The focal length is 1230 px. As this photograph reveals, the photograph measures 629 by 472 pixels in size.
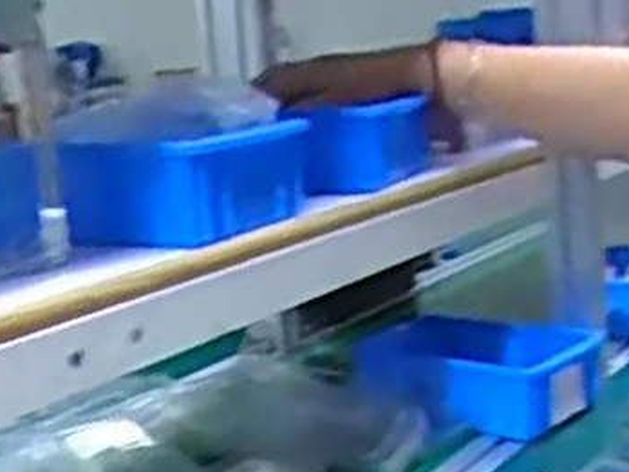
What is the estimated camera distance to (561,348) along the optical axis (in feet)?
3.735

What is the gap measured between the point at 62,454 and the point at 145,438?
0.220 feet

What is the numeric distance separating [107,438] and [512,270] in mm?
443

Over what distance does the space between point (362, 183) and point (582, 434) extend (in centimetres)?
28.2

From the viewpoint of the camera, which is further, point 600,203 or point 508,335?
point 600,203

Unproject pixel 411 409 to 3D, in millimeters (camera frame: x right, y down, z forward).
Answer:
(77, 139, 991)

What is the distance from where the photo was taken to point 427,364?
1.041 m

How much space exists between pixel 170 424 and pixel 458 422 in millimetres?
238

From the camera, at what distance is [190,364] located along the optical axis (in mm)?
1325

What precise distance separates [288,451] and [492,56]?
355 millimetres

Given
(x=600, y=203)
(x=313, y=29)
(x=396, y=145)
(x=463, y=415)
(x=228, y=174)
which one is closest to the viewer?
(x=228, y=174)

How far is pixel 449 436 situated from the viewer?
1032 mm

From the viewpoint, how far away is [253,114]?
30.08 inches

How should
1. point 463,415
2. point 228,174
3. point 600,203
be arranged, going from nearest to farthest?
point 228,174 < point 463,415 < point 600,203

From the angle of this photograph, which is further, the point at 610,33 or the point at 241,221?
the point at 610,33

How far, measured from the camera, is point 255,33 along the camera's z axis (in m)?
1.301

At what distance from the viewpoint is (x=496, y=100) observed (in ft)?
3.432

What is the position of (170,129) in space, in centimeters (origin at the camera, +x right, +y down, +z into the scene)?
(-9.1, -6.8, 78.4)

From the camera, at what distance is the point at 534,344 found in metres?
1.150

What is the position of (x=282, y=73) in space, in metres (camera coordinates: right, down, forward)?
(-0.027, -0.139, 1.050)

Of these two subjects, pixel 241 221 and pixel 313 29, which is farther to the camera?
pixel 313 29

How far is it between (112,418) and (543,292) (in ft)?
1.383

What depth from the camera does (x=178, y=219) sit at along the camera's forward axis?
744 millimetres
